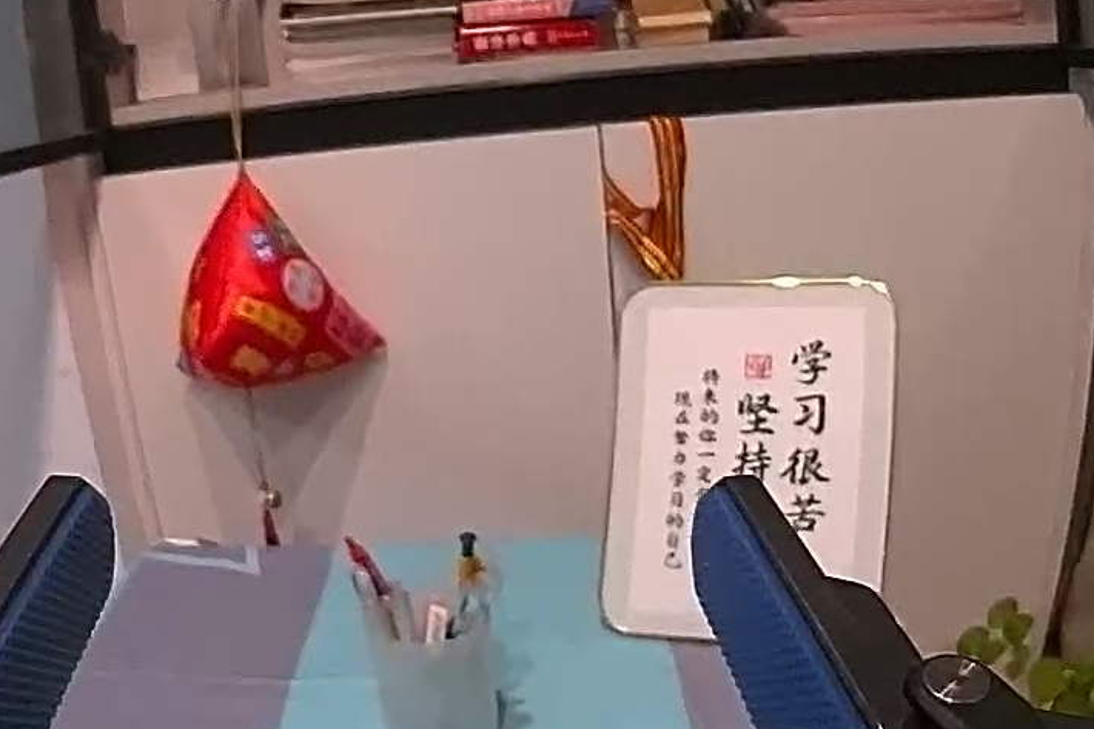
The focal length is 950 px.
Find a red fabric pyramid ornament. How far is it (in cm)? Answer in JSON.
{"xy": [264, 319], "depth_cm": 82.0}
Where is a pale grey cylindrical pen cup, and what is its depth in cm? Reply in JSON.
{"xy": [435, 688], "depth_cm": 47.4}
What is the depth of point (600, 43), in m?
0.888
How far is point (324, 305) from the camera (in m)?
0.871
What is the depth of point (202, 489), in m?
1.011
